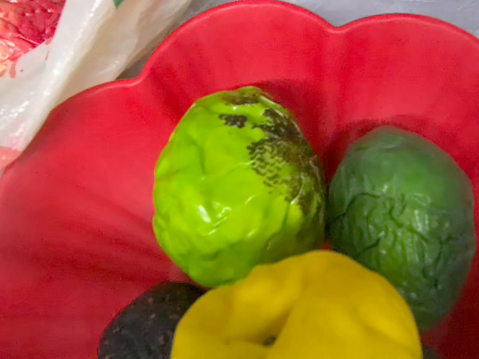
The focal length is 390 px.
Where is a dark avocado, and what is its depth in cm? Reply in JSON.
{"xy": [136, 337], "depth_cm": 13.1}
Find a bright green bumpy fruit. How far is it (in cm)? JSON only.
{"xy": [232, 187], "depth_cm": 12.5}
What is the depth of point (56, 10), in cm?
20.0
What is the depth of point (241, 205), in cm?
12.5
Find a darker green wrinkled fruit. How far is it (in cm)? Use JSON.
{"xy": [401, 216], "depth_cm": 13.3}
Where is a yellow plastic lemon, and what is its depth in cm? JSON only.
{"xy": [293, 337], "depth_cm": 7.5}
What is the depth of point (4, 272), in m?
0.149
